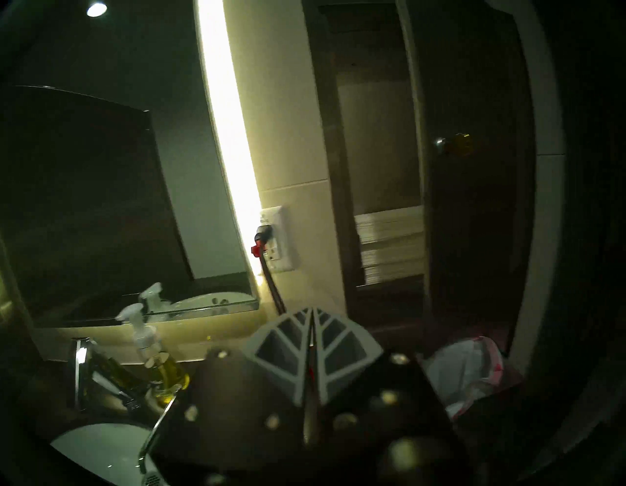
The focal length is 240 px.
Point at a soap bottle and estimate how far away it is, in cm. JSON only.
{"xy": [168, 378], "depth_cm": 39.1}
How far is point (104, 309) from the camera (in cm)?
39.7
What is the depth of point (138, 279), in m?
0.381
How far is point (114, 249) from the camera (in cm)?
36.0
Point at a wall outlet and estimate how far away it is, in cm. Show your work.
Location: (277, 249)
Opposite edges: (271, 207), (280, 271)
Apparent size = √((280 − 271)² + (271 − 207)²) = 65 px
Physical size ≈ 11.9 cm
Distance = focal length × physical size ÷ apparent size = 240 × 11.9 ÷ 65 = 43.9 cm
